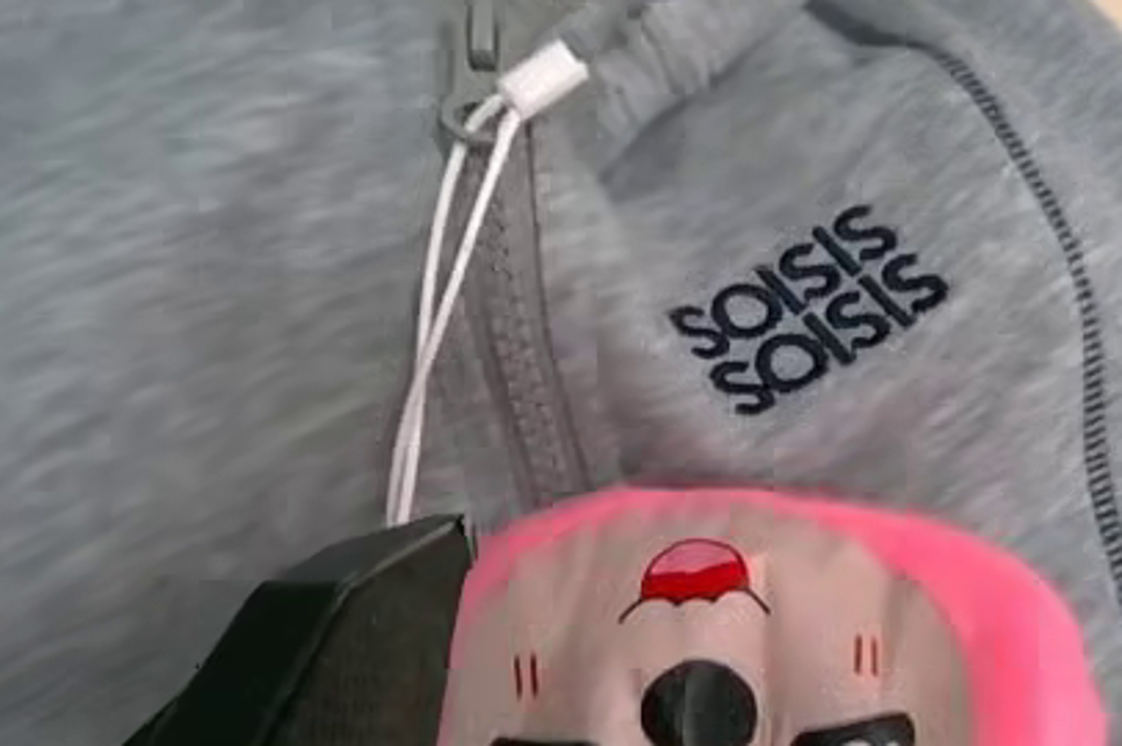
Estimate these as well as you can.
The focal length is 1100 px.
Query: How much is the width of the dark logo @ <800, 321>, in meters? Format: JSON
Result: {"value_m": 0.02}
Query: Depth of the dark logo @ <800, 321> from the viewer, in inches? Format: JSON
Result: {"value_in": 6}
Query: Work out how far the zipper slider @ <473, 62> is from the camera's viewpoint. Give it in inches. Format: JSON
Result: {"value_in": 6}
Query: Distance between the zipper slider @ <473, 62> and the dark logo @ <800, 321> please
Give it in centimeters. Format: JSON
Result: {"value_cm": 6}
